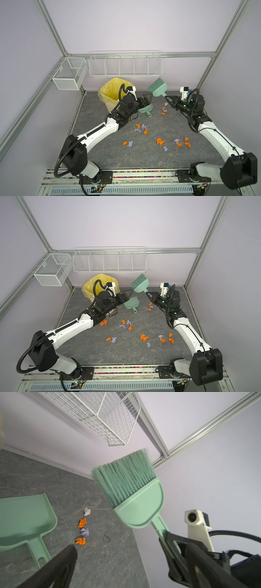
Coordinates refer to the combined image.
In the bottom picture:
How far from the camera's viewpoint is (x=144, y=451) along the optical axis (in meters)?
0.195

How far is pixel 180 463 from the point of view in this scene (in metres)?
0.671

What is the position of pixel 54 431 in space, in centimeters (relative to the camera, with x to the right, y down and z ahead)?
(-26.5, -19.1, 37.5)

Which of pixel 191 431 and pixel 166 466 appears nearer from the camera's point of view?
pixel 191 431

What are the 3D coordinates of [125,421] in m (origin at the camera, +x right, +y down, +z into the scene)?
(-0.018, -0.243, 0.416)

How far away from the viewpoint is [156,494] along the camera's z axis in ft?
0.690

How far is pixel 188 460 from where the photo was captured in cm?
65.1

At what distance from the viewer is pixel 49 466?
1.383ft

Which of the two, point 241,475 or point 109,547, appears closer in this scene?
point 109,547

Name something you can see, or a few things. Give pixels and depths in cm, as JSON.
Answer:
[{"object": "brush", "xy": [139, 500], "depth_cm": 18.1}]

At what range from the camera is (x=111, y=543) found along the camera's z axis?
0.499m

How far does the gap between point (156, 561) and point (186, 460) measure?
1.905 feet

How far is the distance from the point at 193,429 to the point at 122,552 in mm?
705

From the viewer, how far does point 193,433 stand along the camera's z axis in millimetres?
626

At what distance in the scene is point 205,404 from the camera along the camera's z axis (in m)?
0.496

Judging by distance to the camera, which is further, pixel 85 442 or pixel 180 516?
pixel 180 516

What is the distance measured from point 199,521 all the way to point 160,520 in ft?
0.306

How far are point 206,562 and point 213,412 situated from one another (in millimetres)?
722
